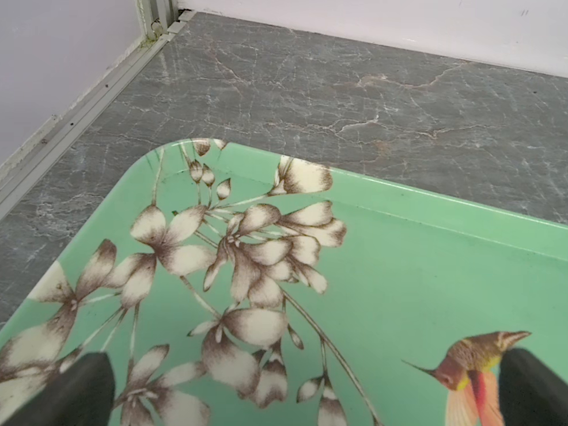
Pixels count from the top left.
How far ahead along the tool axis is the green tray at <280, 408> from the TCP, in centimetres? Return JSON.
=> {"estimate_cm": 4.3}
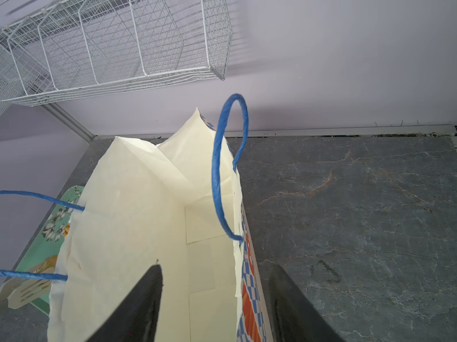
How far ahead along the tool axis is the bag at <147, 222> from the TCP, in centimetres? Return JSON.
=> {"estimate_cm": 20.6}
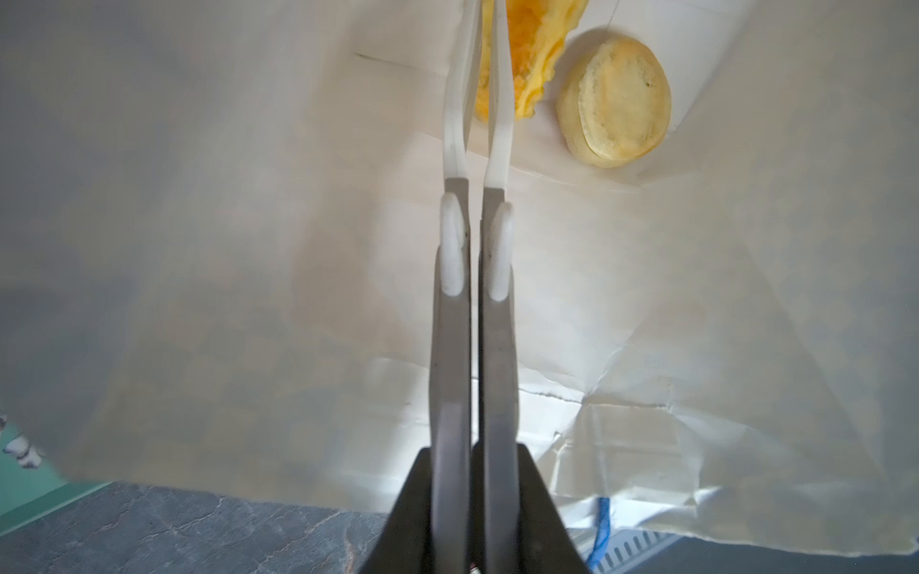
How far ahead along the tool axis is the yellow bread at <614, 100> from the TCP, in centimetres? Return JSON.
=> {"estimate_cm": 19.4}
